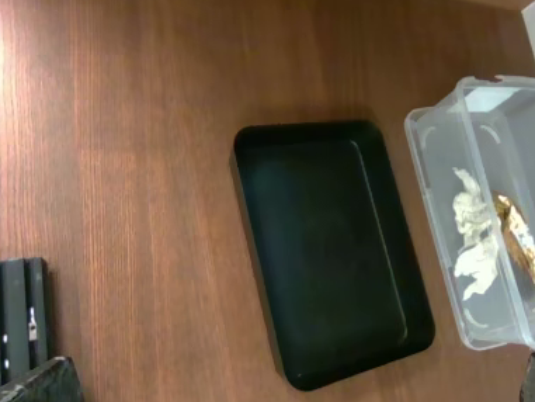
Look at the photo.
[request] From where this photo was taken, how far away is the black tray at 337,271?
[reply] 20.2 in.
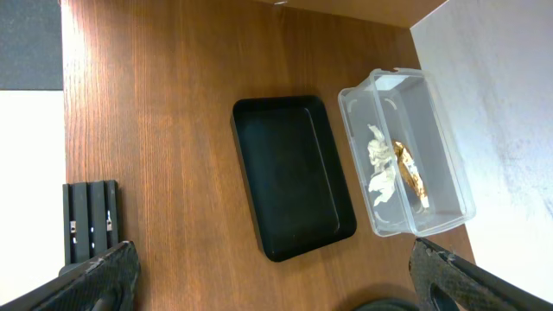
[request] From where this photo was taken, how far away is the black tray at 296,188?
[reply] 20.2 in.
